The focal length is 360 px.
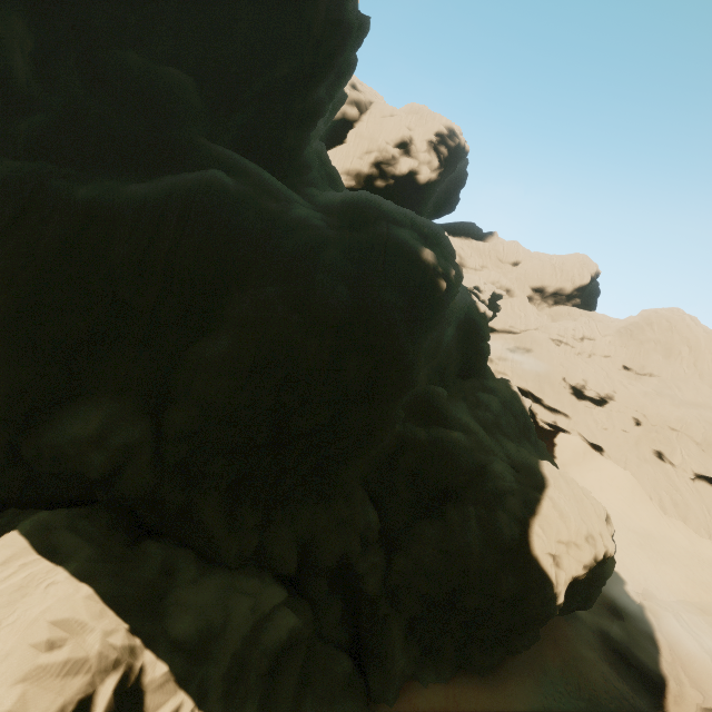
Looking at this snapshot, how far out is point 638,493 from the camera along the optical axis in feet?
148

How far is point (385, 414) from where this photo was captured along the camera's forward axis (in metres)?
21.6

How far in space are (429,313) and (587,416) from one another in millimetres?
48142

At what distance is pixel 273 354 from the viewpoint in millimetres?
18203

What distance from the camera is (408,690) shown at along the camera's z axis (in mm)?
20250

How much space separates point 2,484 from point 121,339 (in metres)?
8.15

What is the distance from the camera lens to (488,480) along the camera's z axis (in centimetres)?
2566

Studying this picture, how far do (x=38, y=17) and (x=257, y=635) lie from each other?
30.9 m

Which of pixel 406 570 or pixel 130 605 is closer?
pixel 130 605

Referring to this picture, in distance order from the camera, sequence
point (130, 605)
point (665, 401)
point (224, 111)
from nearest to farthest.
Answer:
point (130, 605)
point (224, 111)
point (665, 401)

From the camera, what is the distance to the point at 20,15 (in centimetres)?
1709

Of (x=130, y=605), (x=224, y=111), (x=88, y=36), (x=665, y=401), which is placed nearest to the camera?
(x=130, y=605)

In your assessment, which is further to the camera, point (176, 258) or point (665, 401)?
point (665, 401)

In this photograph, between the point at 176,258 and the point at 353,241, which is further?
the point at 353,241

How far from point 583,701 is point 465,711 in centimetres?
969

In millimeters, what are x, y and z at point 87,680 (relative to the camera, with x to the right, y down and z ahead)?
(-8166, 9857, 10820)

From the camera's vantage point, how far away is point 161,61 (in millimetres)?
22031

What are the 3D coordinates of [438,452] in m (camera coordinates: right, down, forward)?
(6.28, 7.29, 26.97)

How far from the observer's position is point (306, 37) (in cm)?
2573

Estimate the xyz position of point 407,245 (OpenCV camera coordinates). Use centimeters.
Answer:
(311, -666, 2141)

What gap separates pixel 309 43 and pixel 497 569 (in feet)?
124

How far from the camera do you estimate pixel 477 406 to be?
117 ft

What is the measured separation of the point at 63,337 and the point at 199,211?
380 inches
